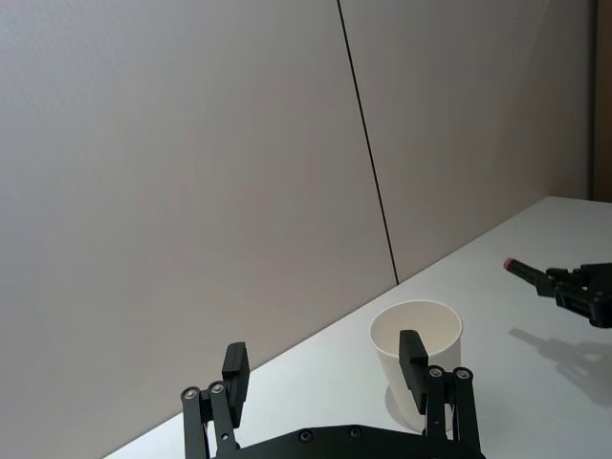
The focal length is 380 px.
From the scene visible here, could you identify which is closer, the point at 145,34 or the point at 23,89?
the point at 23,89

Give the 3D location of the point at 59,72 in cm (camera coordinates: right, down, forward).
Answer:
(-24.2, -14.8, 36.5)

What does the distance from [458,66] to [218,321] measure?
0.543 m

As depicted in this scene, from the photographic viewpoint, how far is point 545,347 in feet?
1.451

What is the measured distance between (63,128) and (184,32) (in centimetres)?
16.2

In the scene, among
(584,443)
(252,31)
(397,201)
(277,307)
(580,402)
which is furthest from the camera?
(397,201)

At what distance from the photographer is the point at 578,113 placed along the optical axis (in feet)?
2.616

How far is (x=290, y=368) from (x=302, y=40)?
43.5 centimetres

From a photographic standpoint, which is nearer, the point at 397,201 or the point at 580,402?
the point at 580,402

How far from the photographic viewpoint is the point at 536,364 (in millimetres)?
422

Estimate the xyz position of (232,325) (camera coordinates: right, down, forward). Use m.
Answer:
(-0.102, 0.138, 0.512)

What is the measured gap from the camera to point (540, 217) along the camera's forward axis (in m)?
0.730

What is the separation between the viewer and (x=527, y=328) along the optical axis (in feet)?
1.559

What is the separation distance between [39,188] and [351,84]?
1.300 ft

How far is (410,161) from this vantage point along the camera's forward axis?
1.979 ft

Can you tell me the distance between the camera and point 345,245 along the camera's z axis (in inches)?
22.68

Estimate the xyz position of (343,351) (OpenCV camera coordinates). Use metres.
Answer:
(0.050, 0.177, 0.522)

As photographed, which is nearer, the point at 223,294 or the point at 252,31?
the point at 252,31

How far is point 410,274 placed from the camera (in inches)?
25.62

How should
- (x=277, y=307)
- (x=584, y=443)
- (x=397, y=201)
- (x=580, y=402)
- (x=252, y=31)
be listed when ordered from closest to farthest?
1. (x=584, y=443)
2. (x=580, y=402)
3. (x=252, y=31)
4. (x=277, y=307)
5. (x=397, y=201)

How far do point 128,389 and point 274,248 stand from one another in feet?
0.827

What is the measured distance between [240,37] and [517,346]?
19.53 inches

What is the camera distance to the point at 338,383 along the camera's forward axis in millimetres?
471
